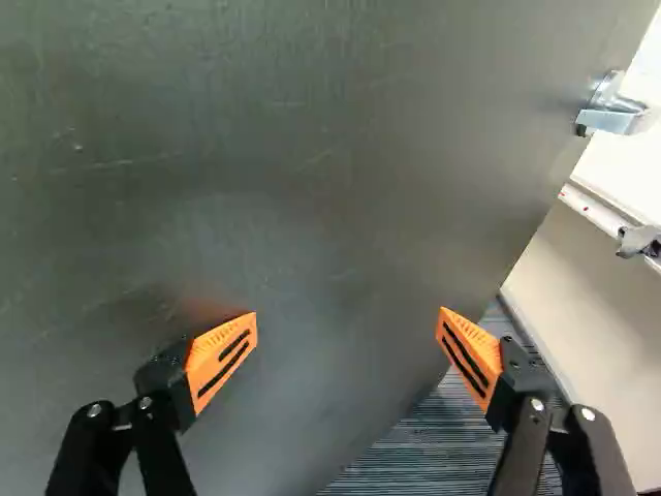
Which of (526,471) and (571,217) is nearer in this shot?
(526,471)

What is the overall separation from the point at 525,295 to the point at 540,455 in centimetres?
142.2

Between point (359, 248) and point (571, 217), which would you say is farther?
point (571, 217)

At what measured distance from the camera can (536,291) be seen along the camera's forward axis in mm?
1154

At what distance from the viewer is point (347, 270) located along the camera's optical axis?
21.1 centimetres

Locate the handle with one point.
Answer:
(611, 105)

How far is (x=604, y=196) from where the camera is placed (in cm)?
74.1

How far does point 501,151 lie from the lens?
24.5 centimetres

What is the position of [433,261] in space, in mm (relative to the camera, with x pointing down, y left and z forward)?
(3, -114, 299)

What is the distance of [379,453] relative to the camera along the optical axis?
0.834 m

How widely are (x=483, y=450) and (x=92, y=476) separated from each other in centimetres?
113.4

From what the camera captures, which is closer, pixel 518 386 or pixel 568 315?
pixel 518 386

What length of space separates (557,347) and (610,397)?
0.789 feet

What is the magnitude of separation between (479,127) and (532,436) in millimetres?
216

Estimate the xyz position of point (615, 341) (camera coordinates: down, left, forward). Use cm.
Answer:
(28.4, -94.5, 80.9)

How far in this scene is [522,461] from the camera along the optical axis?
8.1 cm

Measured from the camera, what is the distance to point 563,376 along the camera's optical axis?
3.180 ft

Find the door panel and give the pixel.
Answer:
[310,186]

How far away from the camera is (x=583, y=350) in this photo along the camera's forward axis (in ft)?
3.005
